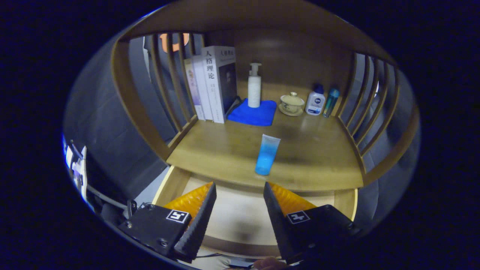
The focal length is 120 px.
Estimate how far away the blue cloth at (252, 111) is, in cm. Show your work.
Physical size ≈ 13.4 cm
Edge pixels: (232, 110), (274, 114)
Apparent size = √((274 − 232)² + (114 − 110)²) = 42 px
Depth = focal length × physical size / apparent size = 120 × 13.4 / 42 = 38.3 cm
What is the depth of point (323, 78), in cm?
29.7
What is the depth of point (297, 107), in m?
0.35
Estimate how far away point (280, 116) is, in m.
0.39
